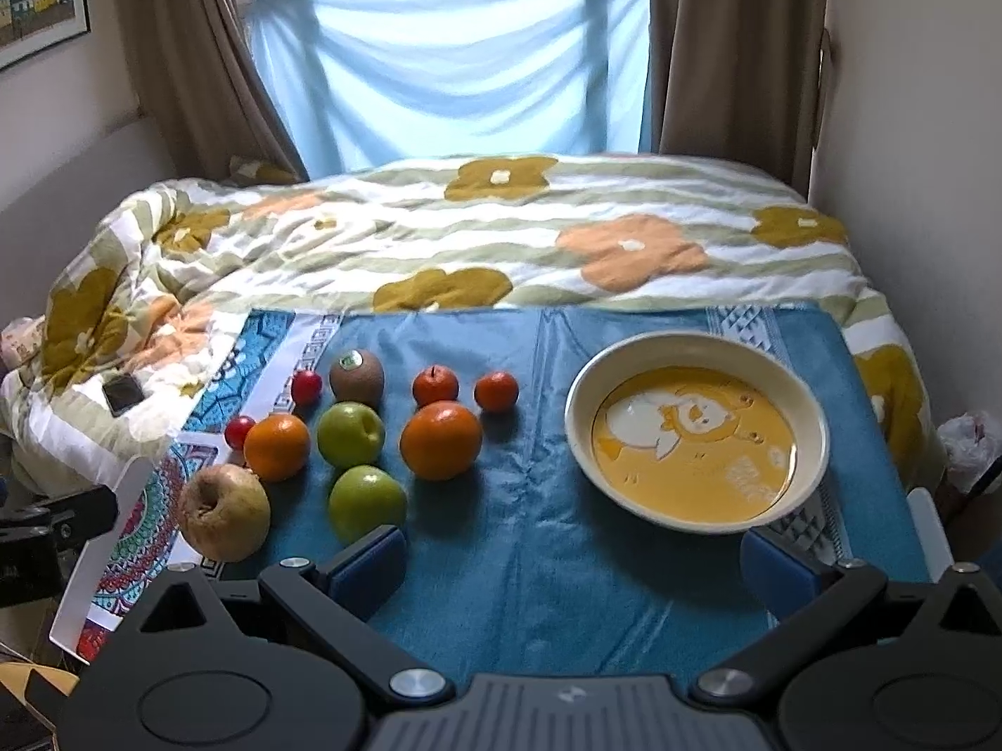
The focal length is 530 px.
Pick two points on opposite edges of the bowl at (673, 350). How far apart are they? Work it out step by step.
Actual size ≈ 19.9 cm
Opposite edges: (569, 390), (823, 475)
Size in the image = √((823 − 569)² + (475 − 390)²) = 268 px
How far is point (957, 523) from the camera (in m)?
0.80
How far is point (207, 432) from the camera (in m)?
0.42
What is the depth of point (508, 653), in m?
0.29
